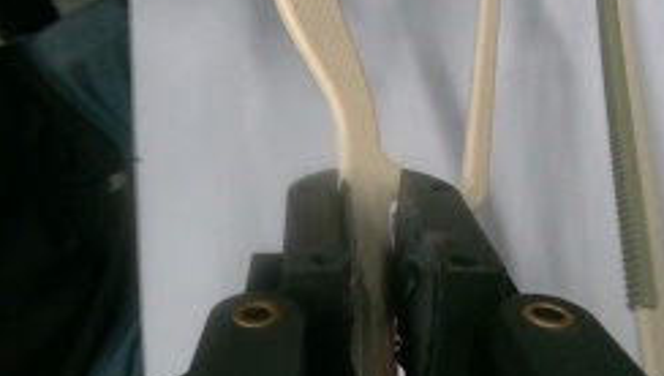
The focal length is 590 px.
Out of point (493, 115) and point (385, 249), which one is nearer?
point (385, 249)

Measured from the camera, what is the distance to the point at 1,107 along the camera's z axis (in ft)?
1.05

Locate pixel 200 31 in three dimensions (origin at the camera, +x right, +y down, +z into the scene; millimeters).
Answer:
(-67, -79, 297)

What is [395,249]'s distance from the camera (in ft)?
0.31

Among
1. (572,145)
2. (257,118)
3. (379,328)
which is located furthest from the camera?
(257,118)

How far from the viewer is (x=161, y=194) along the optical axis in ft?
0.84

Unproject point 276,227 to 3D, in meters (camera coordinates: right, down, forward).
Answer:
(-0.023, 0.016, 0.239)

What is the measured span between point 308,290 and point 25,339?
254 millimetres

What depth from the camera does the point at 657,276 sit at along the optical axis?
20.3cm

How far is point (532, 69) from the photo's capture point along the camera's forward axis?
250mm

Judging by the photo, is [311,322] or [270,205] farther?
[270,205]

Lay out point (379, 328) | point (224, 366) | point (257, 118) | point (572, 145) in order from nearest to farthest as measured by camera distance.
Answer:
1. point (224, 366)
2. point (379, 328)
3. point (572, 145)
4. point (257, 118)

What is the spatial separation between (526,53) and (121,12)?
254 mm

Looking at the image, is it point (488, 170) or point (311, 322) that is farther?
point (488, 170)

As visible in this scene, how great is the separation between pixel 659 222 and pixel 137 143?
0.22 meters

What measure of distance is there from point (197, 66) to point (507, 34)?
0.474ft

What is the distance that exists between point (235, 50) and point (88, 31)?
14.0 centimetres

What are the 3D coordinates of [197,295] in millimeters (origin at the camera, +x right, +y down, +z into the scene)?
(-54, 43, 232)

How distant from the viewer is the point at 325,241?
0.08 m

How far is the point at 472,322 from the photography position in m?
0.08

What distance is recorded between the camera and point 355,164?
0.10m

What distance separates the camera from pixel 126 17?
0.37 meters
